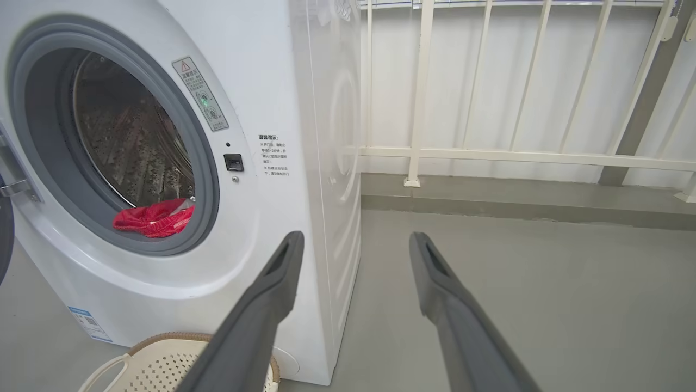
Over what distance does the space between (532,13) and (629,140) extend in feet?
2.31

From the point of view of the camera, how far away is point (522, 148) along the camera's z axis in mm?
1208

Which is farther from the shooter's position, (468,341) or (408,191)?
(408,191)

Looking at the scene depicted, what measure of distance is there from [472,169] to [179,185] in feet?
4.16

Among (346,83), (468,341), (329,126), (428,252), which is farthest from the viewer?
(346,83)

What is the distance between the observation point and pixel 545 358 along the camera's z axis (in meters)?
0.59

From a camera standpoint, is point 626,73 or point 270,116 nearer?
point 270,116

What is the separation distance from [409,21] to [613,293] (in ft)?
3.99

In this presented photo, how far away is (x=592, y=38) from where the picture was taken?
970mm

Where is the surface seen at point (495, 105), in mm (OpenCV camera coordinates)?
(663, -504, 1173)

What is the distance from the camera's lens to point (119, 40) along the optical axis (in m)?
0.29

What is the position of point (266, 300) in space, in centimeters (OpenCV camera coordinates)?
(-2.3, 2.4, 7.7)

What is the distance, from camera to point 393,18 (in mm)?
1099

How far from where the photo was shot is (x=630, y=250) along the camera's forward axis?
911 mm

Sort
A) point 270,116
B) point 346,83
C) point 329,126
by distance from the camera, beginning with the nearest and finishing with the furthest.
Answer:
1. point 270,116
2. point 329,126
3. point 346,83

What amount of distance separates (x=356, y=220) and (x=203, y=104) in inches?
19.75

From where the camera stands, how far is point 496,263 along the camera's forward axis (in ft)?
2.90

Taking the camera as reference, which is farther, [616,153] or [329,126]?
[616,153]

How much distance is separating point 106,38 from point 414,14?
1156mm

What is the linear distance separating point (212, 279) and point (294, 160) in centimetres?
28.0

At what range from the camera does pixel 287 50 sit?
249 millimetres

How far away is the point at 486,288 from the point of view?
2.581 ft

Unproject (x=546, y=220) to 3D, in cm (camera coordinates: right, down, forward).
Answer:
(84.2, 0.9, 110.0)
